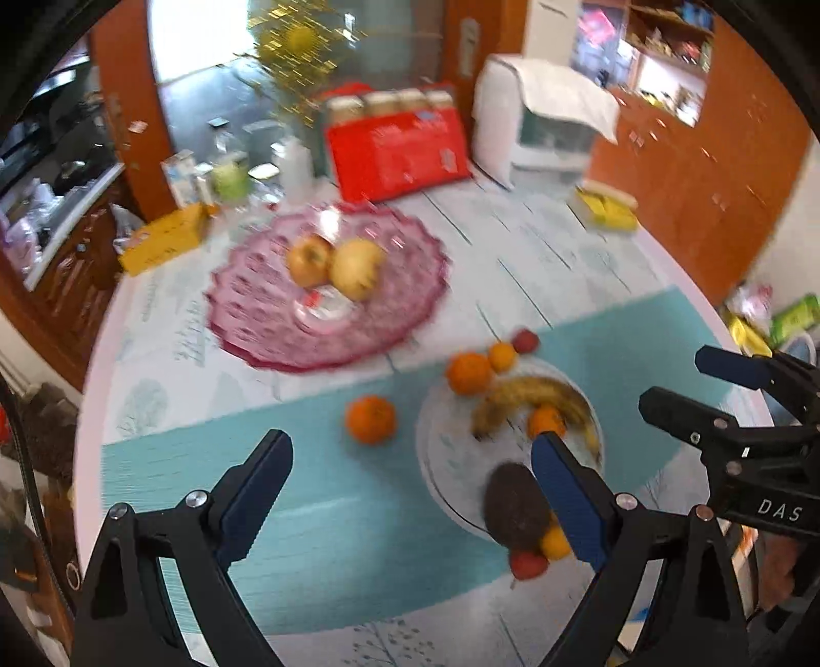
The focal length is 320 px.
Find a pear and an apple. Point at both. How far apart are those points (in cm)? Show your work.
Pear: at (356, 268), depth ≈ 34.0 cm
Apple: at (307, 260), depth ≈ 35.2 cm
Offset in the image plane ≈ 6.4 cm
Depth offset = 35.2 - 34.0 = 1.2 cm
Distance = √(offset in the image plane² + depth offset²) = √(6.4² + 1.2²) = 6.5 cm
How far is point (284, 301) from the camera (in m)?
0.378
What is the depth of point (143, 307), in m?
0.383
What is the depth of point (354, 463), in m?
0.277
